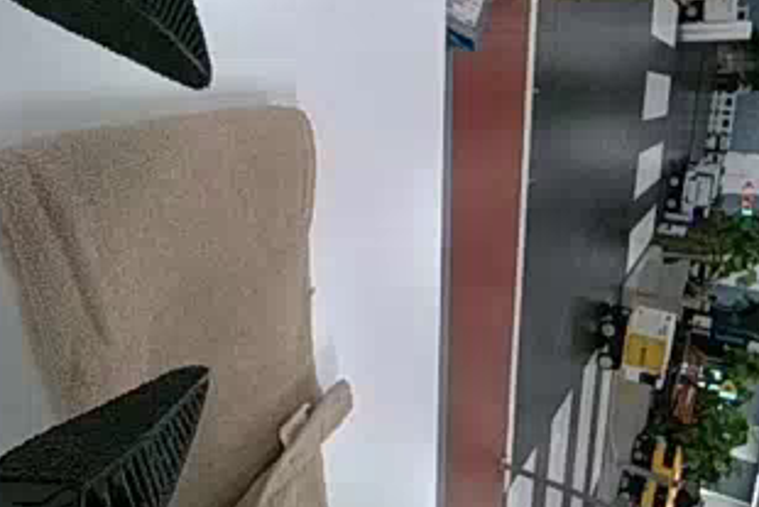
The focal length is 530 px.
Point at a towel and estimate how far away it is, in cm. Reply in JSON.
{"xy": [155, 211], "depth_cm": 28.7}
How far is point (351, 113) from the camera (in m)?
0.431
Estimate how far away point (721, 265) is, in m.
7.962
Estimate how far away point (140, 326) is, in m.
0.293
